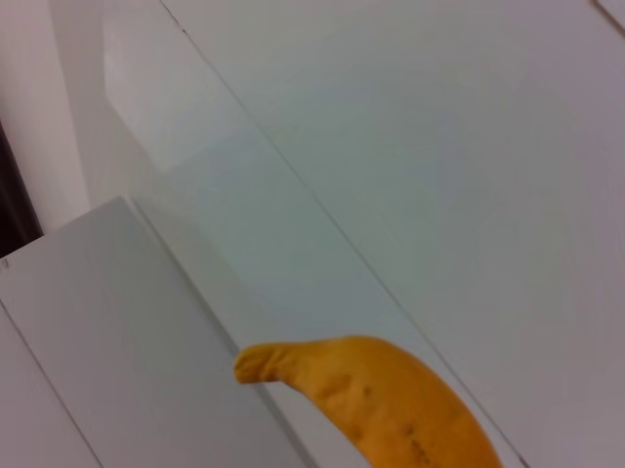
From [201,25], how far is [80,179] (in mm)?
1223

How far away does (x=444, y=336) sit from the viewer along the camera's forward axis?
0.620 metres

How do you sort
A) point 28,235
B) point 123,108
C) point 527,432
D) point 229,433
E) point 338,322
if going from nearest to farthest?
point 527,432, point 338,322, point 123,108, point 229,433, point 28,235

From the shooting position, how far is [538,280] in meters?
0.474

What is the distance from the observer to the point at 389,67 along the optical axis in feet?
1.584

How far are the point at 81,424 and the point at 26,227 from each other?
2.078 metres

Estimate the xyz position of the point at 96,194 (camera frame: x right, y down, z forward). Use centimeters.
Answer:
(-63.3, -12.0, 169.2)

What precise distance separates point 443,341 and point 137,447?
0.920 meters

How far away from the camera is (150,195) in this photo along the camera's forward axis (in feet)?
4.185

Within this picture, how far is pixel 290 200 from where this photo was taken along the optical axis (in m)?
0.731

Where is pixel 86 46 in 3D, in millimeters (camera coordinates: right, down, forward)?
(-436, -358, 1121)

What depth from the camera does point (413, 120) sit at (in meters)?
0.492

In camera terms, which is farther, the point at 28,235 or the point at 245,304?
the point at 28,235

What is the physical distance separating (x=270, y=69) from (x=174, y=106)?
0.290 metres

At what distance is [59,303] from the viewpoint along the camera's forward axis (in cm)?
135.2

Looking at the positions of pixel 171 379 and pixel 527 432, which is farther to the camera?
pixel 171 379

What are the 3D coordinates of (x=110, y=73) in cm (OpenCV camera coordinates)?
(-35.1, -27.5, 100.5)

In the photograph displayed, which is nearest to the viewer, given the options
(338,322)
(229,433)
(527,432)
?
(527,432)

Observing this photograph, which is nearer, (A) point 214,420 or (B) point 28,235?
(A) point 214,420

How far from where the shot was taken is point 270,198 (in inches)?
30.33

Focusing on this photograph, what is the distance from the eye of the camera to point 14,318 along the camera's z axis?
4.350 ft

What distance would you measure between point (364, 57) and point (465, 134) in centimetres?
11.2

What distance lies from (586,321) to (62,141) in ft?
5.239
